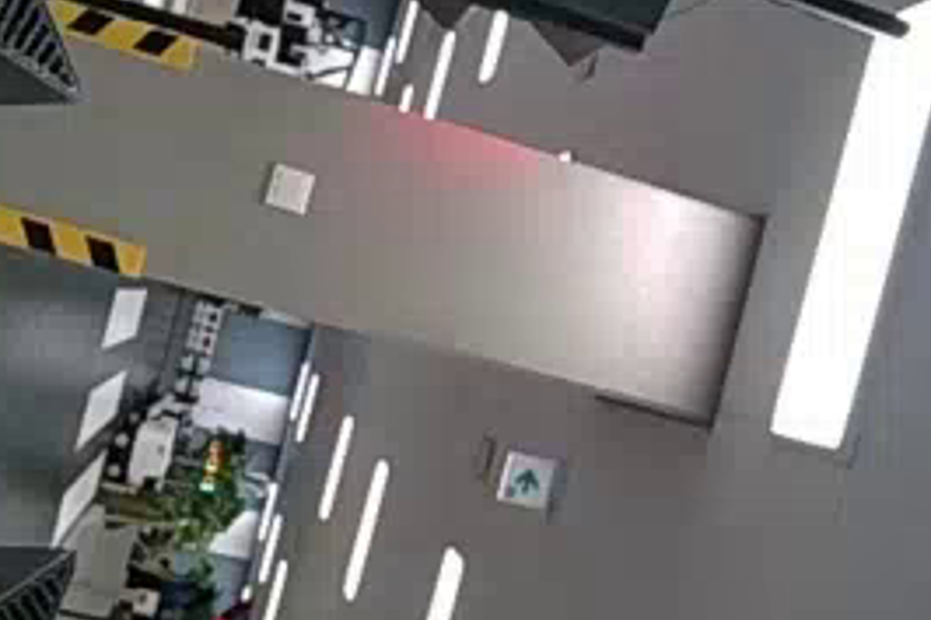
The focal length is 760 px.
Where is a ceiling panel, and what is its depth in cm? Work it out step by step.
Position in the image: (866, 239)
Opposite edges: (804, 439), (921, 3)
Apparent span = √((921 - 804)² + (439 - 3)²) = 451 px
Physical span ≈ 120.1 cm
Distance = focal length · physical span / apparent span = 760 · 120.1 / 451 = 202.4 cm
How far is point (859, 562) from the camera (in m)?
1.763
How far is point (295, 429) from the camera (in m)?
6.893
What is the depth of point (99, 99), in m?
2.117
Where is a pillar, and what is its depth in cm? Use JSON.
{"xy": [316, 215], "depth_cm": 220.9}
